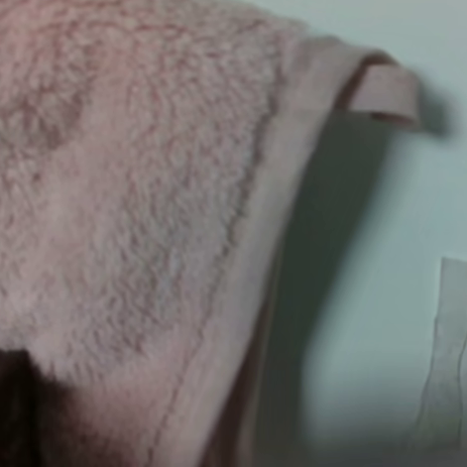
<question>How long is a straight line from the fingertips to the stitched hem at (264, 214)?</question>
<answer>0.046 m</answer>
